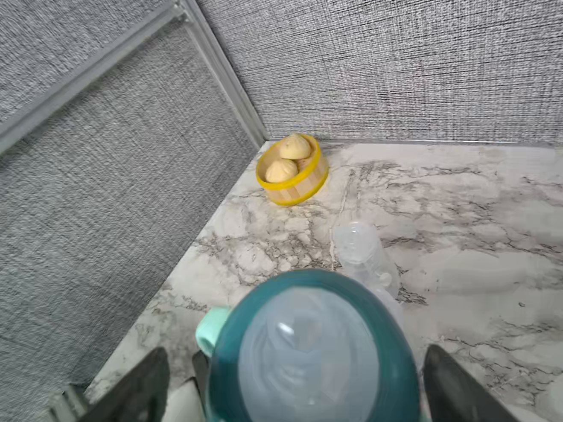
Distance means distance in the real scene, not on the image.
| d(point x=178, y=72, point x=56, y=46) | 245 millimeters |
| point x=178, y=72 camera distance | 736 millimeters |
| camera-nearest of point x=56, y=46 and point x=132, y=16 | Point x=56, y=46 |
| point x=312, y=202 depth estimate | 646 millimeters |
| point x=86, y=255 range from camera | 638 millimeters |
